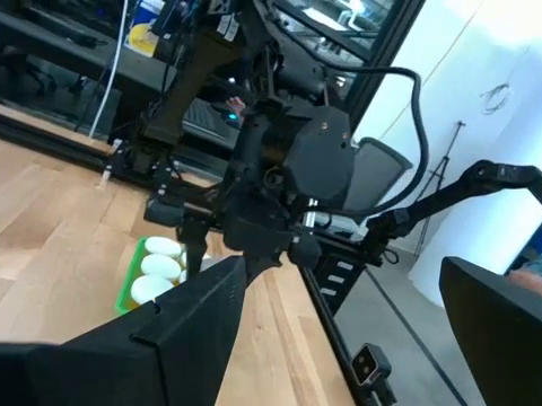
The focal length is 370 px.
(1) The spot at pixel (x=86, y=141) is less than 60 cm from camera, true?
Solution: no
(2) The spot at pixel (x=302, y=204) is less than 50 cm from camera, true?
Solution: yes
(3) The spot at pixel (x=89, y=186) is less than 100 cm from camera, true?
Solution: yes
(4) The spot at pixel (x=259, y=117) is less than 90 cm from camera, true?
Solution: yes
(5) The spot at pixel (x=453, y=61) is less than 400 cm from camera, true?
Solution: yes
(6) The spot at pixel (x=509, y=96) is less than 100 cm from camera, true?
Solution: no
